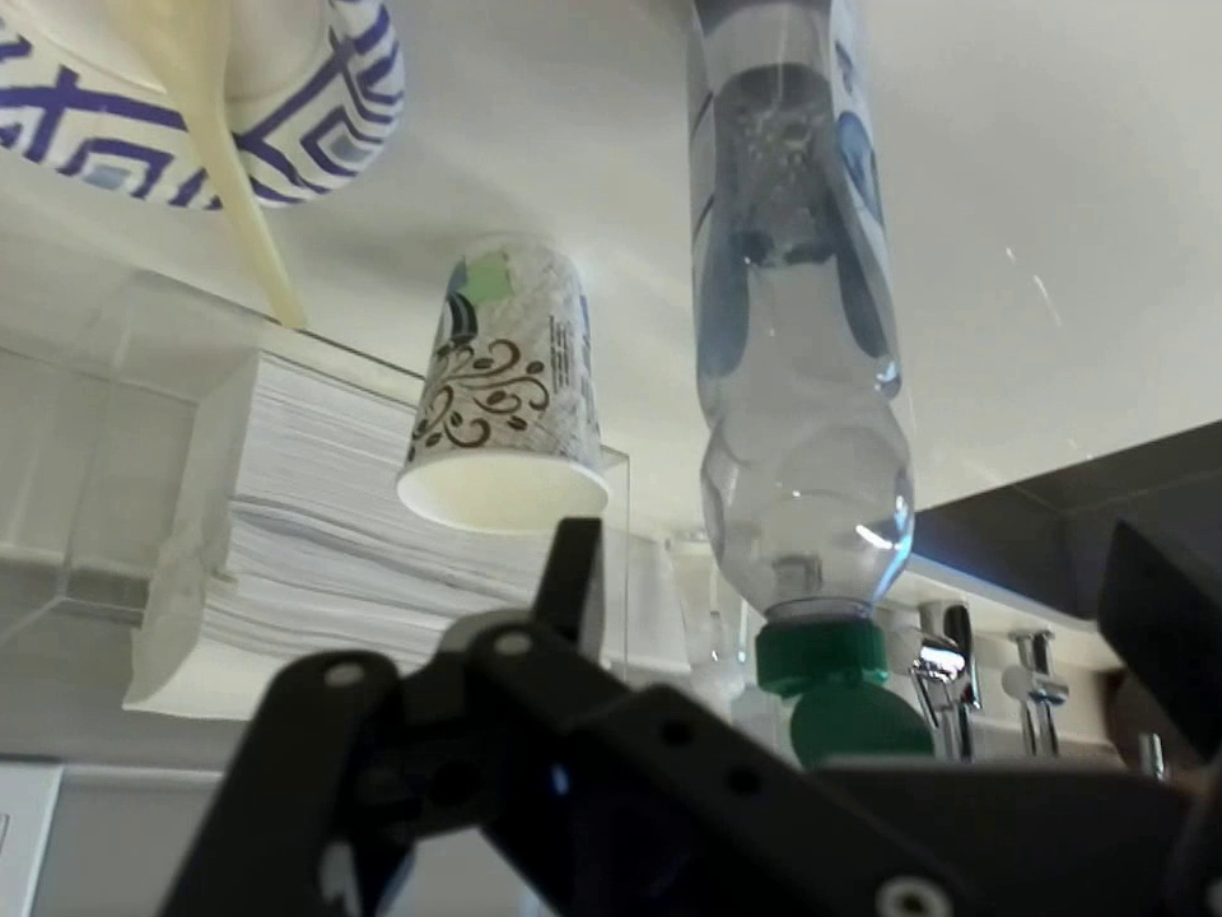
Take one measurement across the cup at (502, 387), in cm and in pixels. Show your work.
Physical size ≈ 13.0 cm
Opposite edges: (502, 237), (502, 533)
Size in the image = 533 - 237 = 296 px
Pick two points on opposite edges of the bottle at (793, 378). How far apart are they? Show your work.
Physical size ≈ 5.2 cm
Opposite edges: (697, 385), (901, 372)
Size in the image = √((901 - 697)² + (385 - 372)²) = 204 px
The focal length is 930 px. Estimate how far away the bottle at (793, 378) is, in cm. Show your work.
Distance from the camera = focal length × physical size / size in the image = 930 × 5.2 / 204 = 23.7 cm
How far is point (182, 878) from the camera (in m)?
0.080
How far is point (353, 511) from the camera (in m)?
0.497
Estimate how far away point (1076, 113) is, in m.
0.349
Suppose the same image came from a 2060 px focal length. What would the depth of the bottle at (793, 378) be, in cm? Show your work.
Distance from the camera = focal length × physical size / size in the image = 2060 × 5.2 / 204 = 52.5 cm
